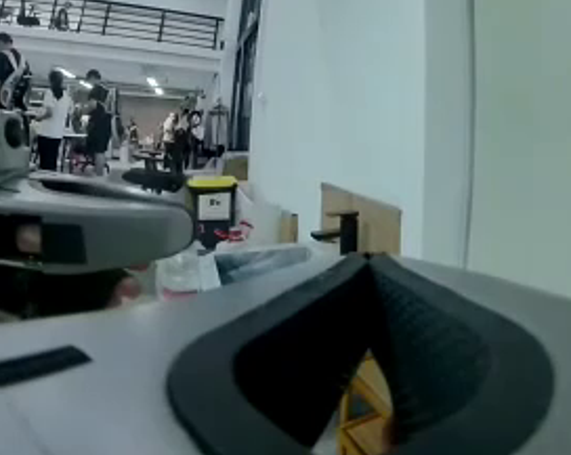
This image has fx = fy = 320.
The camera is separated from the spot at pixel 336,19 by 119.7cm.
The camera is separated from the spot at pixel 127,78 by 624.7cm.
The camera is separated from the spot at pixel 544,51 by 50.2cm.
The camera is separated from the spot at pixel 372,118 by 100.1cm.
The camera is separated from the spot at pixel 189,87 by 660.6cm.
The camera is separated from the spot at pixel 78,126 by 455.9cm.
